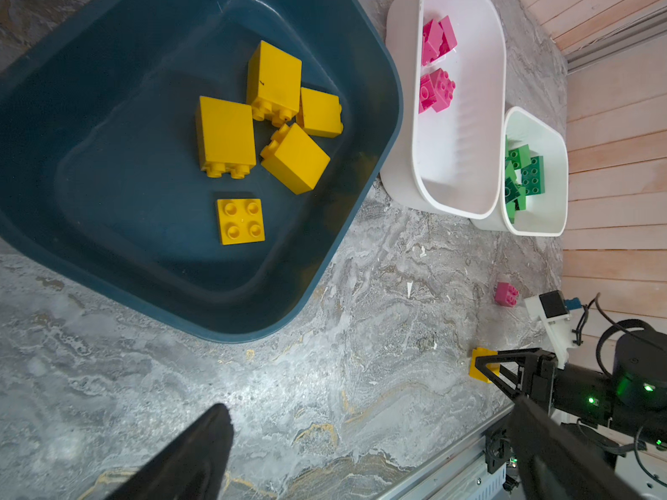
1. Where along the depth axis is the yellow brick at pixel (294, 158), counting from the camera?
223 millimeters.
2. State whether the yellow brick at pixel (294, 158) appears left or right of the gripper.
Left.
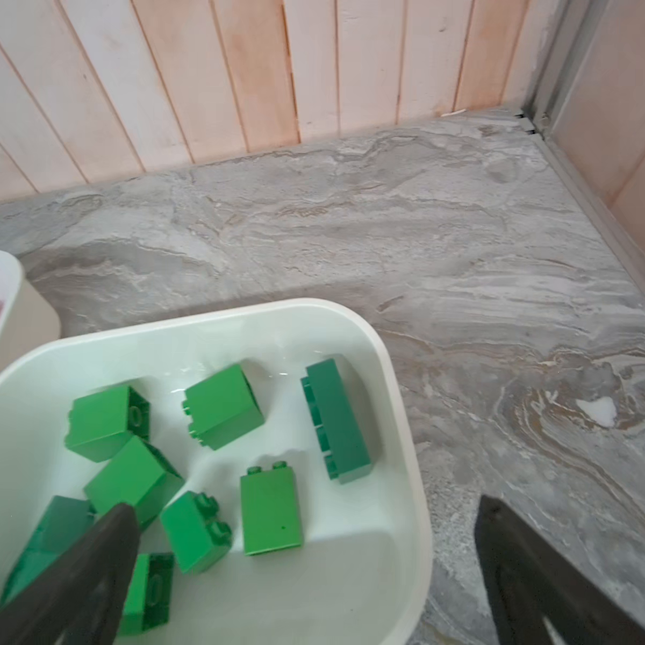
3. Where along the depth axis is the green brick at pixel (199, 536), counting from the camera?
188 millimeters.
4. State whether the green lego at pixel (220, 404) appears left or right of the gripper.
Left.
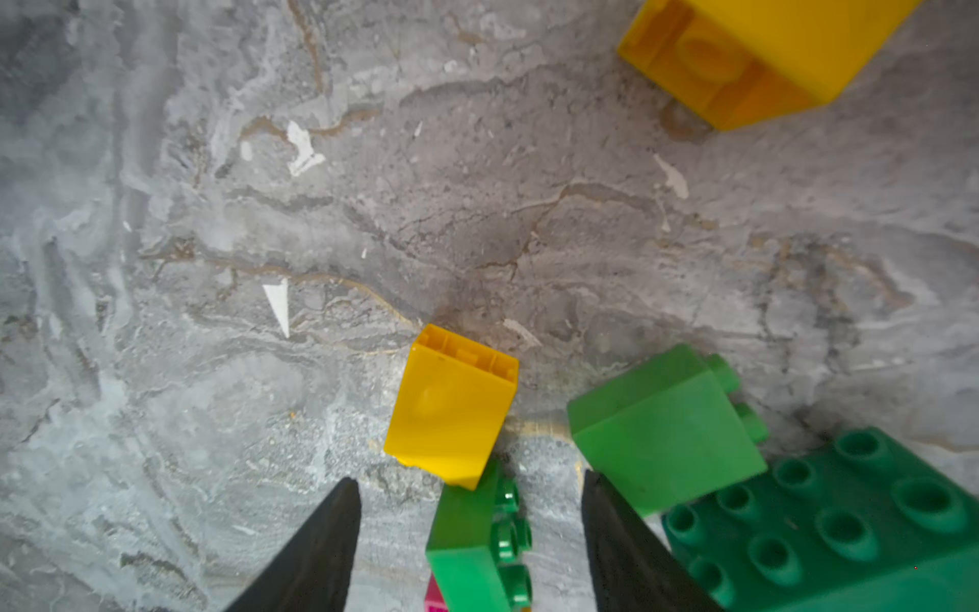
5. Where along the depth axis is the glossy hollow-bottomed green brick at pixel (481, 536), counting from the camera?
93 millimeters.
